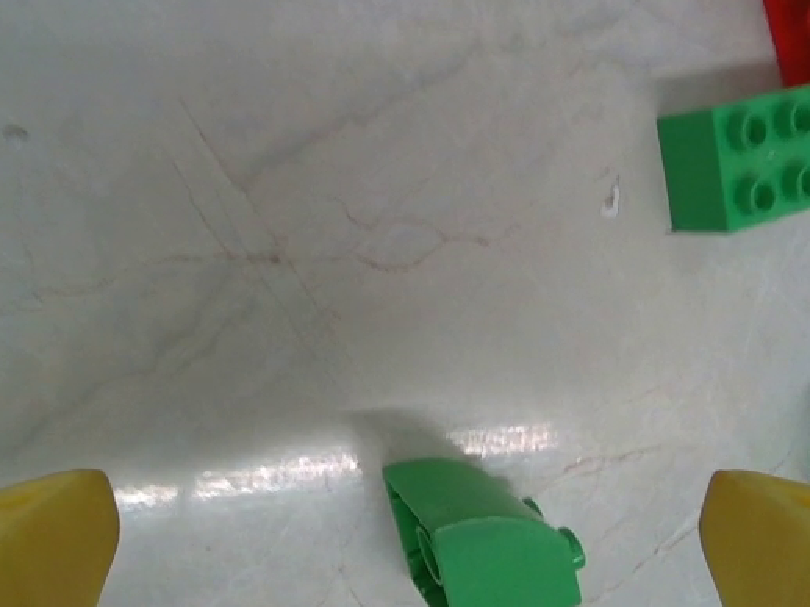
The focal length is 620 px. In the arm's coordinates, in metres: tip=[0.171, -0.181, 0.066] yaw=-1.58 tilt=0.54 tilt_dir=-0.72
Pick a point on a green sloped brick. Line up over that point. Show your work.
Green sloped brick: pixel (485, 562)
Going straight down, the gripper lands at: (324, 415)
Offset right in the picture: about 0.024 m
Offset up in the picture: about -0.024 m
Picture right, in the arm's axes = (cos(yaw), sin(yaw)) = (cos(-1.58), sin(-1.58)) = (-0.009, -1.000)
Picture up, in the arm's axes = (-sin(yaw), cos(yaw)) = (1.000, -0.009)
Move = offset right * picture right + offset up * picture up = 0.024 * (-0.009, -1.000) + (-0.024) * (1.000, -0.009) = (-0.024, -0.024) m
Target = tip + move = (0.171, -0.181) + (-0.024, -0.024) = (0.147, -0.205) m
Length of the move = sqrt((-0.024)^2 + (-0.024)^2) = 0.034 m
Already lined up (within 0.02 m)? 0.034 >= 0.02, so no
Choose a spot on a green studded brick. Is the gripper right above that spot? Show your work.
Green studded brick: pixel (763, 154)
Going straight down, the gripper lands at: (324, 415)
Offset right in the picture: about 0.106 m
Offset up in the picture: about 0.061 m
Picture right, in the arm's axes = (cos(yaw), sin(yaw)) = (cos(-1.58), sin(-1.58)) = (-0.009, -1.000)
Picture up, in the arm's axes = (-sin(yaw), cos(yaw)) = (1.000, -0.009)
Move = offset right * picture right + offset up * picture up = 0.106 * (-0.009, -1.000) + 0.061 * (1.000, -0.009) = (0.060, -0.107) m
Target = tip + move = (0.171, -0.181) + (0.060, -0.107) = (0.231, -0.288) m
Length of the move = sqrt(0.060^2 + (-0.107)^2) = 0.123 m
Lined up (within 0.02 m)? 0.123 >= 0.02, so no
